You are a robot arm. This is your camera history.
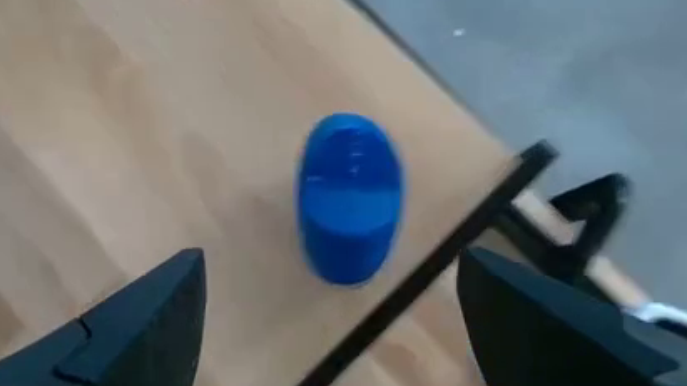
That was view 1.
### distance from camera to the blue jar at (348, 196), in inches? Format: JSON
{"value_in": 7.9}

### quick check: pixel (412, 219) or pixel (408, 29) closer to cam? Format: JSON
{"value": "pixel (412, 219)"}

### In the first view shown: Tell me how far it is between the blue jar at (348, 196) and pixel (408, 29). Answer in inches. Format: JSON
{"value_in": 51.8}

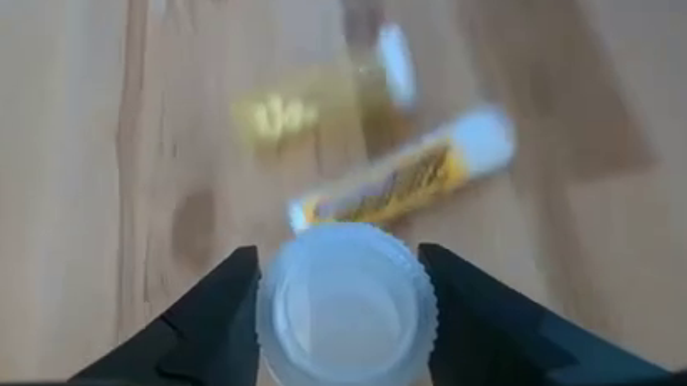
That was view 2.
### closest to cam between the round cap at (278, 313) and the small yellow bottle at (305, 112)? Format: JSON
{"value": "round cap"}

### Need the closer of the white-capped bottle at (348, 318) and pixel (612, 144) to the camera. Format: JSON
{"value": "white-capped bottle at (348, 318)"}

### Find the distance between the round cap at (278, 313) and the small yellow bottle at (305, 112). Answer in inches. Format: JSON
{"value_in": 4.8}

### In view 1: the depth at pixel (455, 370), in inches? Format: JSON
{"value_in": 17.0}

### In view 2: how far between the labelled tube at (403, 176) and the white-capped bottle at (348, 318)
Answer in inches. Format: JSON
{"value_in": 3.4}

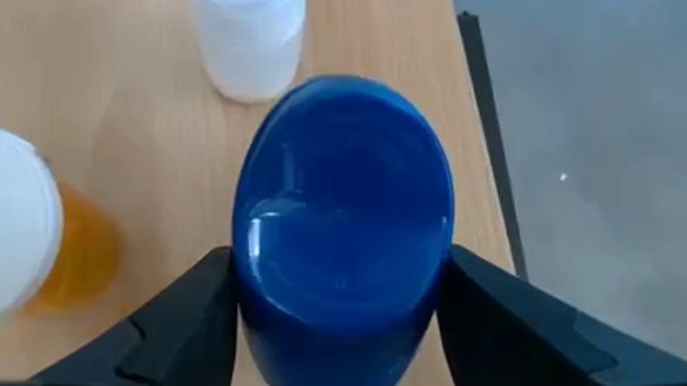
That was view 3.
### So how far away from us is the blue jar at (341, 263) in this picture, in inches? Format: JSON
{"value_in": 3.6}

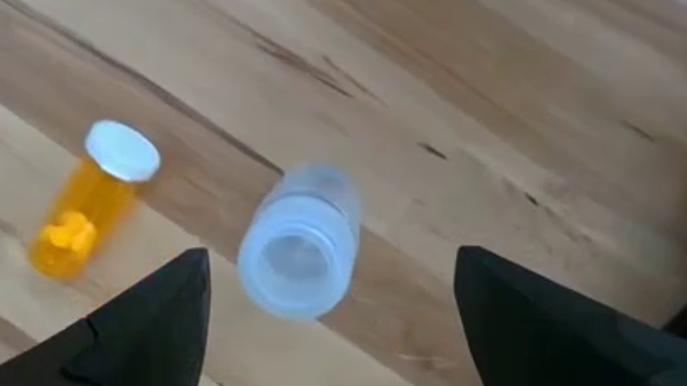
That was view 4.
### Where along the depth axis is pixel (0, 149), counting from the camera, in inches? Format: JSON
{"value_in": 8.3}

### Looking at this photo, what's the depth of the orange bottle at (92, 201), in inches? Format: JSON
{"value_in": 8.1}

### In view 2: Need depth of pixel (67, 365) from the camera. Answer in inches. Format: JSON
{"value_in": 7.0}

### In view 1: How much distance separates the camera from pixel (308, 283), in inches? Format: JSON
{"value_in": 11.2}

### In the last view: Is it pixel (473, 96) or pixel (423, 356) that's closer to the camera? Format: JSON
{"value": "pixel (473, 96)"}

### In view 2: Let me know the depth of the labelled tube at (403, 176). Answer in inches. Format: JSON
{"value_in": 6.7}

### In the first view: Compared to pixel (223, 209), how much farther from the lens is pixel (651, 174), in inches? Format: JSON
{"value_in": 43.7}

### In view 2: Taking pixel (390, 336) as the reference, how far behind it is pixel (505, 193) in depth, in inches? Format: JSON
{"value_in": 3.5}

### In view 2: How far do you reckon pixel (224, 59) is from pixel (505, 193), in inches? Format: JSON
{"value_in": 4.8}

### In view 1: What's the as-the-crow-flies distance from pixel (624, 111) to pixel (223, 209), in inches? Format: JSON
{"value_in": 54.6}

